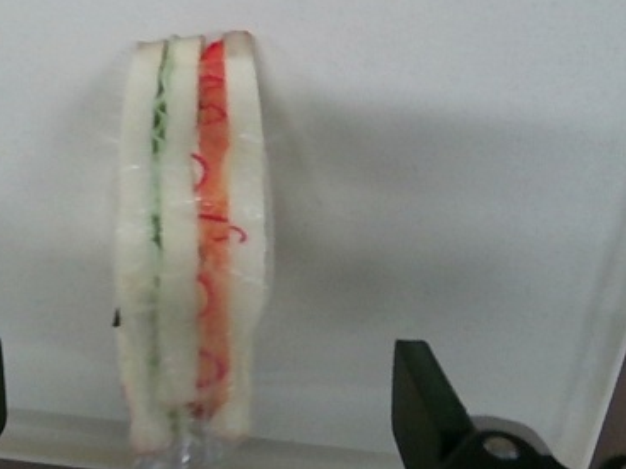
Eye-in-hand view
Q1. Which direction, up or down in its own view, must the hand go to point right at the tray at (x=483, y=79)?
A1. up

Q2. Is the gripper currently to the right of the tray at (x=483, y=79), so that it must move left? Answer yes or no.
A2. no

